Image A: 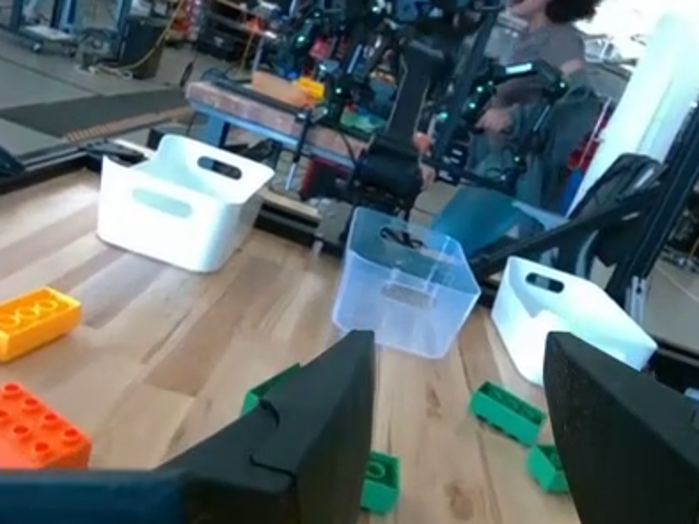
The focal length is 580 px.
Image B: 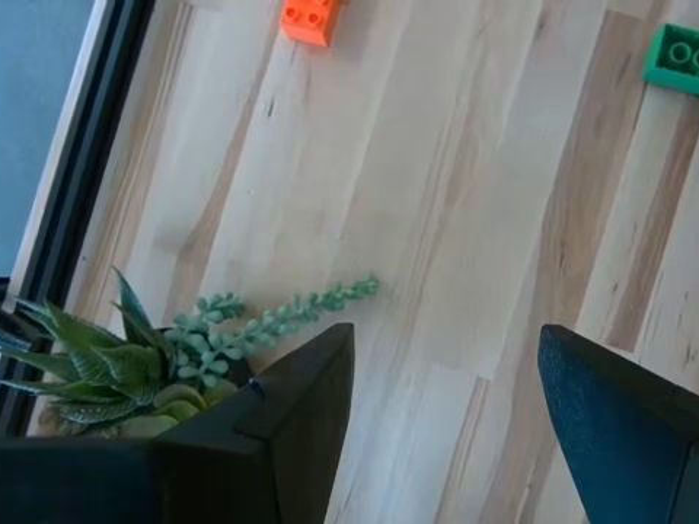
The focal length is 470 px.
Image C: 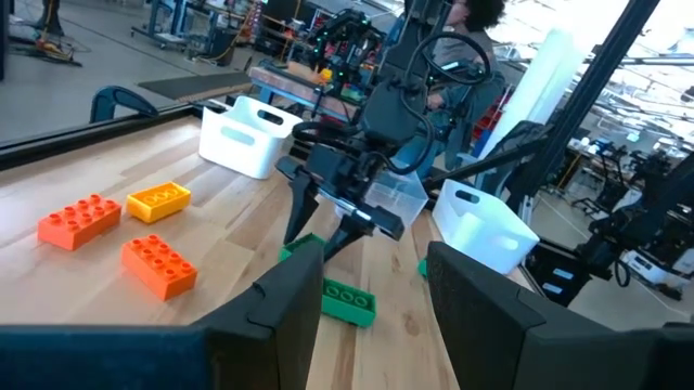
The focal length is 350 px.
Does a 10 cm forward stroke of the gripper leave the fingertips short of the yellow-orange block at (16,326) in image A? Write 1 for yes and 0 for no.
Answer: 1
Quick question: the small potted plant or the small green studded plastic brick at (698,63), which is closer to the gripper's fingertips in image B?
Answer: small potted plant
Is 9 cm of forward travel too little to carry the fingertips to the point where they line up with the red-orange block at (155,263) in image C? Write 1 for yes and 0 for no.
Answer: 1
